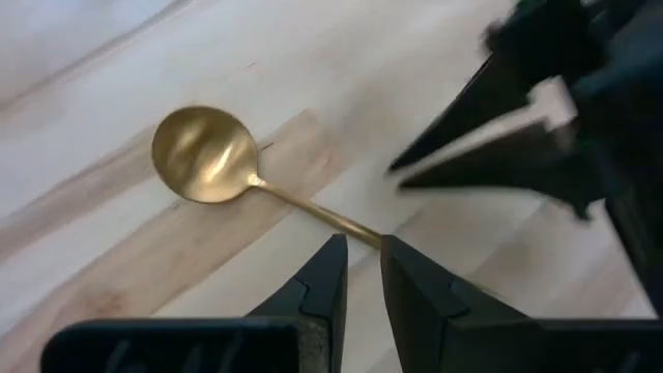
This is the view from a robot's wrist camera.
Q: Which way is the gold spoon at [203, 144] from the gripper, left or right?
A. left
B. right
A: A
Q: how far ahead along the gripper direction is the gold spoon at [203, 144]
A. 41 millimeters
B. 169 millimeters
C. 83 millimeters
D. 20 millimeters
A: C
